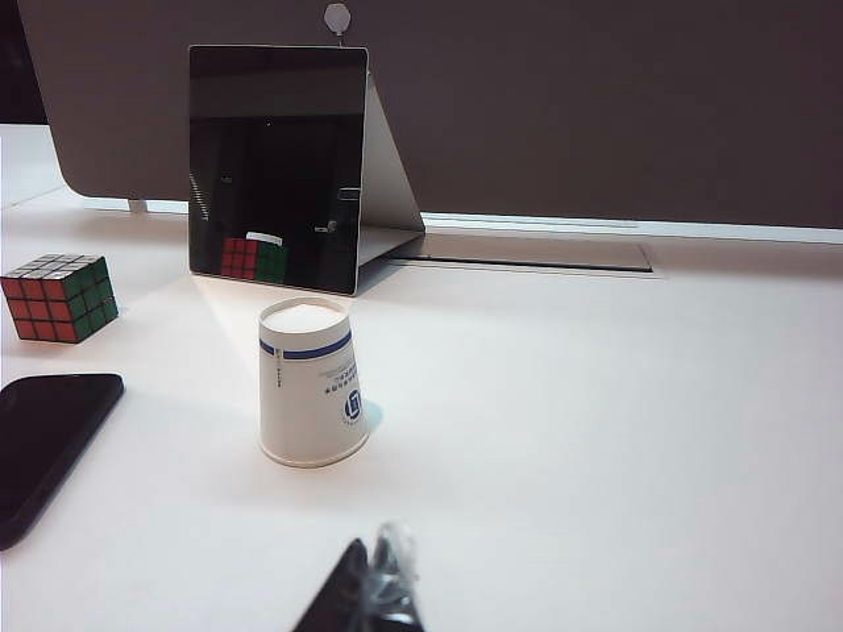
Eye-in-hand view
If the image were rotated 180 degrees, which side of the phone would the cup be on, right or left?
Left
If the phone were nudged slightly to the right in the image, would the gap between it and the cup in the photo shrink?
Yes
